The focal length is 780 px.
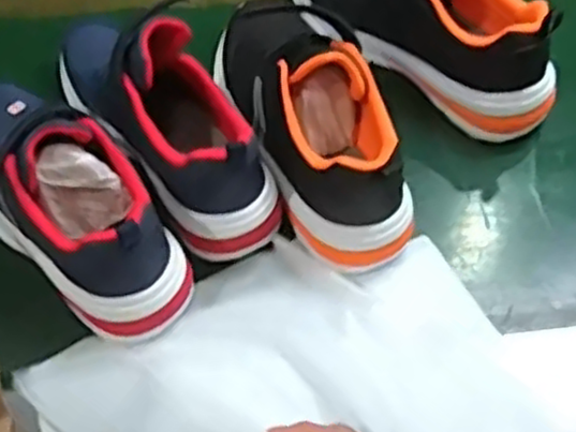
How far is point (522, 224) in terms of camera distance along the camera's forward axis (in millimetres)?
604

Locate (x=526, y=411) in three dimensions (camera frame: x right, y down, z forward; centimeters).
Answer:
(14.9, 12.2, 48.1)

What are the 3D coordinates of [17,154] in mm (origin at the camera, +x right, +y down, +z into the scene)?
(-169, -38, 498)

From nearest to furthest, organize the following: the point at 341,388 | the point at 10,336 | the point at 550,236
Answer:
1. the point at 341,388
2. the point at 10,336
3. the point at 550,236

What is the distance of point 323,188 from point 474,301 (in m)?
0.13

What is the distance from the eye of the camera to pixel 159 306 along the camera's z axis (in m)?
0.52

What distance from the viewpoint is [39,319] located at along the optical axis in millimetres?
546

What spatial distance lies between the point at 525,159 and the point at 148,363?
1.120 feet

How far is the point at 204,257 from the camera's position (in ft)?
1.88

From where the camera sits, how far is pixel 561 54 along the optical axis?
700 mm

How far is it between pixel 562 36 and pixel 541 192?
0.572 ft

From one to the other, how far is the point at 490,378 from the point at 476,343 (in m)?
0.03

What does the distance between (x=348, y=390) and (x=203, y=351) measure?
0.336 ft

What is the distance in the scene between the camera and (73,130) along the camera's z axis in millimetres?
511

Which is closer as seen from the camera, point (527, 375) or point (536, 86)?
point (527, 375)

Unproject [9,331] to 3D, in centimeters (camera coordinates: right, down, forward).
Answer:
(-19.3, 8.1, 54.5)

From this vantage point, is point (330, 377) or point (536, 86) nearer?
point (330, 377)

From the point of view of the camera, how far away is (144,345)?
532 mm

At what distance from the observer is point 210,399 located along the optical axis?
48.9 centimetres

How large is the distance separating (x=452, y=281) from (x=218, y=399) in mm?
187

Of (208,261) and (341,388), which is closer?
(341,388)

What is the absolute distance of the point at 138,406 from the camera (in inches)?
19.26

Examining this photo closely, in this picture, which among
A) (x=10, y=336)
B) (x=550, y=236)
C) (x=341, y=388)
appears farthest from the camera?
(x=550, y=236)
